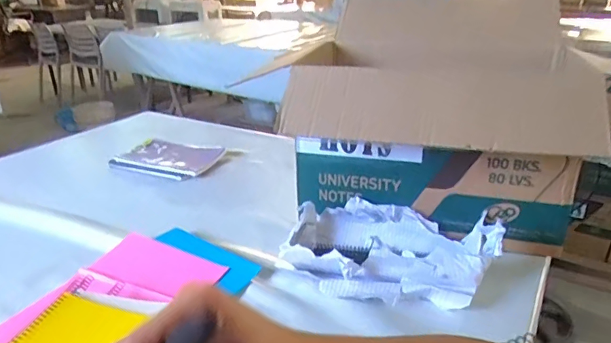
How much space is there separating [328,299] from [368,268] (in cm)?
7.1

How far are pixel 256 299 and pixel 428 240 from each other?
285 millimetres

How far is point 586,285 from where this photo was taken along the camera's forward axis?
6.087 ft

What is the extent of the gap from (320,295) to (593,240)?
161.0 centimetres

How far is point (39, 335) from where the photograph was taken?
0.538 m

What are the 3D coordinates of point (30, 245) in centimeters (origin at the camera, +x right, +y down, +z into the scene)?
(-46.7, 12.7, 79.1)

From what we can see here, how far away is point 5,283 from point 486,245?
731mm

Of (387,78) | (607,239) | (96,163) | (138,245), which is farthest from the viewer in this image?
(607,239)

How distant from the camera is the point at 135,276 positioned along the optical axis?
2.315 feet

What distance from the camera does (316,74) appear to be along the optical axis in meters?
0.714

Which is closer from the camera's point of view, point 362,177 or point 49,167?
point 362,177

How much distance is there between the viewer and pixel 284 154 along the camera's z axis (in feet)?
3.542

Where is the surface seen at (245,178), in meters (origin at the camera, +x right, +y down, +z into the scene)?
(-0.138, 0.016, 1.069)

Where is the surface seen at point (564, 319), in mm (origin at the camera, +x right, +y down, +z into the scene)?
(926, 530, 1662)

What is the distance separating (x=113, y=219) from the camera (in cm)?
103.3

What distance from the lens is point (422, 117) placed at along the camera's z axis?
0.685 metres

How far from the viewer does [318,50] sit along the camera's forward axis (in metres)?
0.968

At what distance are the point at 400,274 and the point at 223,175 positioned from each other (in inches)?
20.86

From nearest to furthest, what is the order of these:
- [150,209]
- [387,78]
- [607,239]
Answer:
[387,78]
[150,209]
[607,239]

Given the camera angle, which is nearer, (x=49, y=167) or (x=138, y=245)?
(x=138, y=245)

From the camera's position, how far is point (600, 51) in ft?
5.215

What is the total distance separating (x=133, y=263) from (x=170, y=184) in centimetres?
30.6

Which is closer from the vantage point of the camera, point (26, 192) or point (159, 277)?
point (159, 277)
